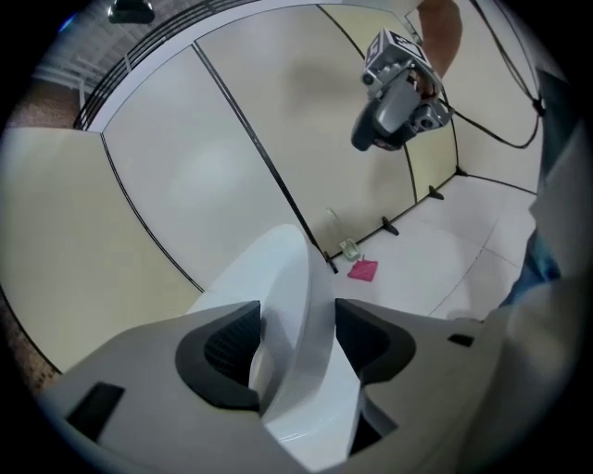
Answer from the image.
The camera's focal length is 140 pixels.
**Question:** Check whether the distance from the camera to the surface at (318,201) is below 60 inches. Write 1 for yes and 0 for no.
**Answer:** 1

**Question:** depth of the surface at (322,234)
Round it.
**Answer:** 35 inches

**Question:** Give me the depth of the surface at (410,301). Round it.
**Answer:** 20 inches

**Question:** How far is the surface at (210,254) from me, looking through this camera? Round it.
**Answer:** 31 inches

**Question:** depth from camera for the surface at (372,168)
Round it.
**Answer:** 30 inches

